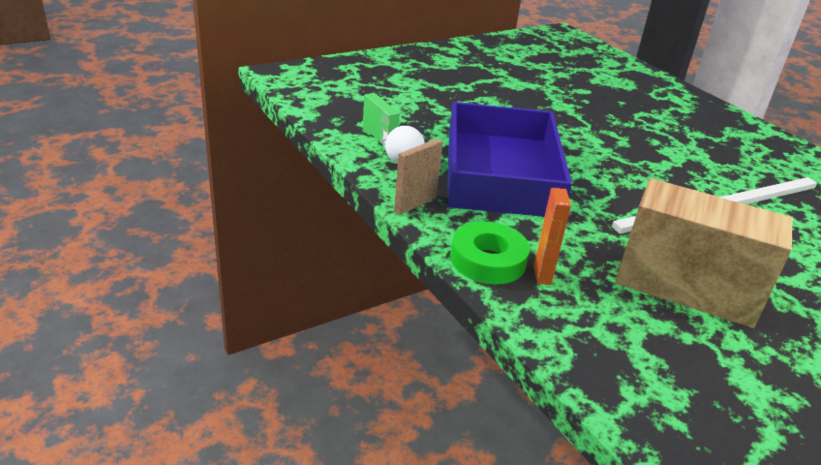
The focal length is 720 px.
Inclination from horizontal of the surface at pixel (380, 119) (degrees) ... 90°
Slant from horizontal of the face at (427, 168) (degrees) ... 90°
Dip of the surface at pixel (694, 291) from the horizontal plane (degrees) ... 90°
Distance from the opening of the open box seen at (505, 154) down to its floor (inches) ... 1.4in
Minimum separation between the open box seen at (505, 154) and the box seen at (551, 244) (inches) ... 3.4in
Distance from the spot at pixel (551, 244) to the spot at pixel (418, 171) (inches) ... 6.2in
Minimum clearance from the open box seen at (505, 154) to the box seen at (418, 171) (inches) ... 0.5in
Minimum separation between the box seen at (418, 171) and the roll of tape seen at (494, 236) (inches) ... 2.7in
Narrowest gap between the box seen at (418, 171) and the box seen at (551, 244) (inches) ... 5.3in
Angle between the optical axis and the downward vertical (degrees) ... 55°
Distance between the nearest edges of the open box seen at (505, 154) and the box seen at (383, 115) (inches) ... 2.3in
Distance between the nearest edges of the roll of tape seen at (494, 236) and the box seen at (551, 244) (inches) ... 0.3in
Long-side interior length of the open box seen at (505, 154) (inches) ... 6.2in
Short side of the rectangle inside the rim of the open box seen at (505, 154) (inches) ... 4.3in
